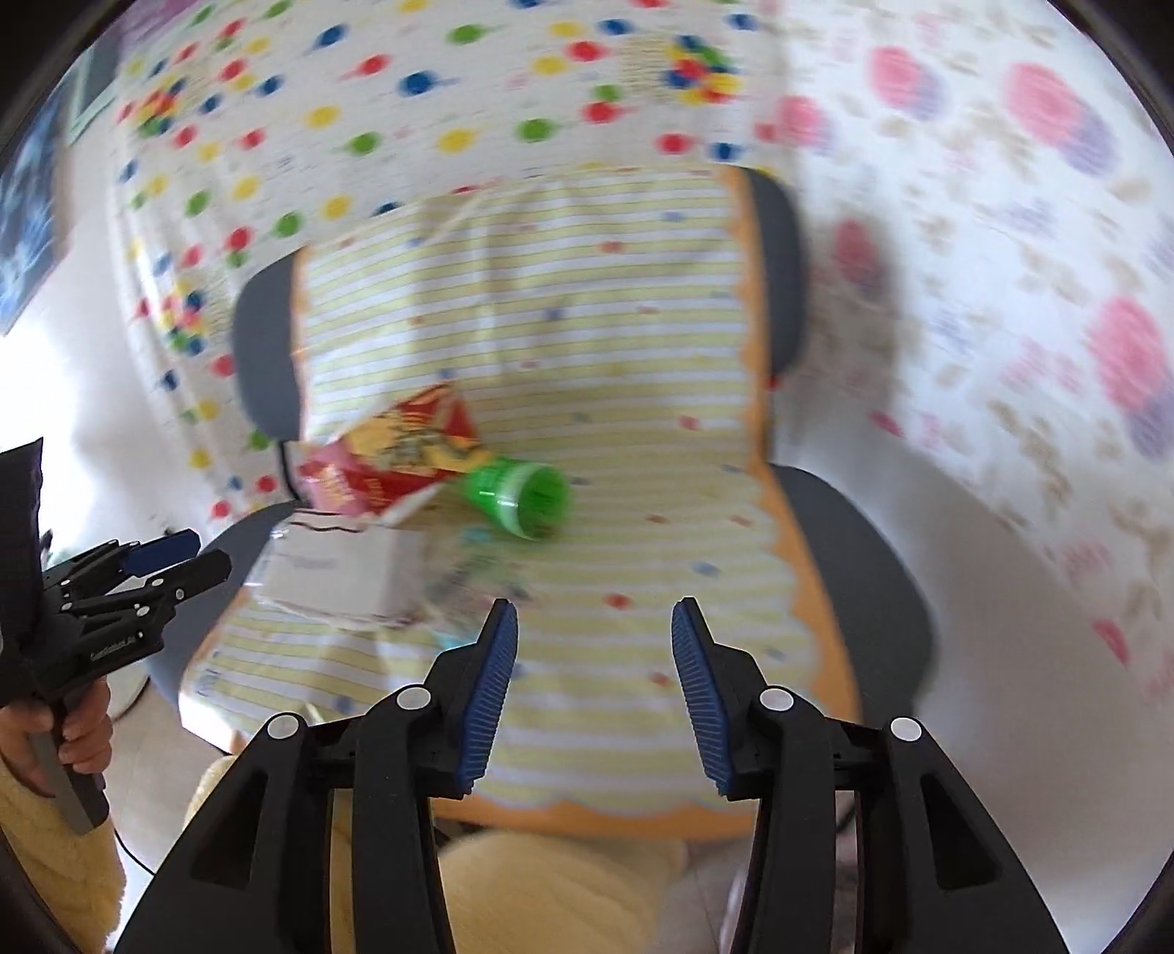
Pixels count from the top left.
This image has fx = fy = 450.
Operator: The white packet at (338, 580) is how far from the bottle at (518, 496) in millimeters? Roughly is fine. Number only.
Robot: 177
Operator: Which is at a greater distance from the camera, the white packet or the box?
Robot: box
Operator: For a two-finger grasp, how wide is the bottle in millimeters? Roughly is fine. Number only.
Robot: 88
